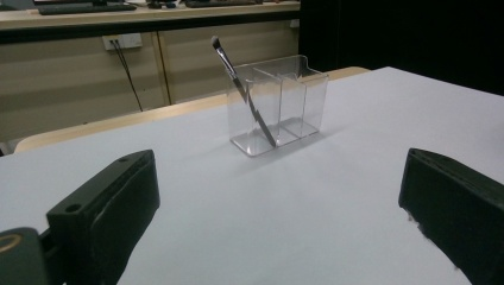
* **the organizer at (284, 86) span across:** 133 millimeters
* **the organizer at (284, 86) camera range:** 301 millimeters
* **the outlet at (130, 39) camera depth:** 1247 millimeters
